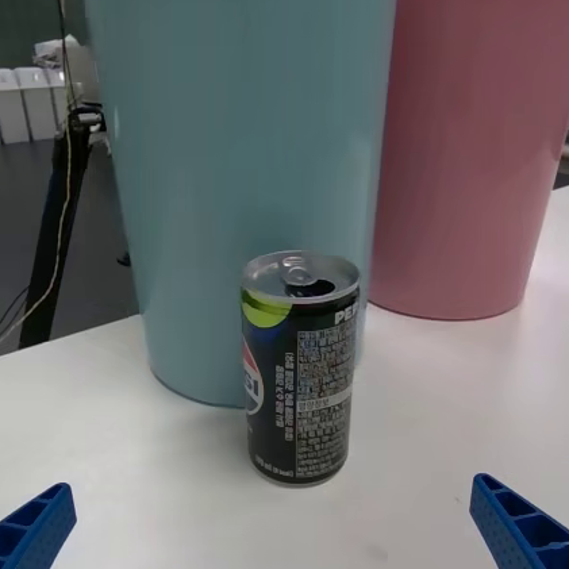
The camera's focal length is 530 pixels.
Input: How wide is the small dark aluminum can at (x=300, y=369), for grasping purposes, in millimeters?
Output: 49mm
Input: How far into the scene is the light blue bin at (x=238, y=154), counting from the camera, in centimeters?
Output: 23.8cm
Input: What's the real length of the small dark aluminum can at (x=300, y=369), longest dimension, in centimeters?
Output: 11.2cm
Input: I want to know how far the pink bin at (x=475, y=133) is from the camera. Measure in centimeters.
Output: 33.3cm
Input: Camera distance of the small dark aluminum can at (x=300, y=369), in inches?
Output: 8.9in
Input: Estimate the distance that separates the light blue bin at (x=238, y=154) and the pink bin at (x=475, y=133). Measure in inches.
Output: 7.0in
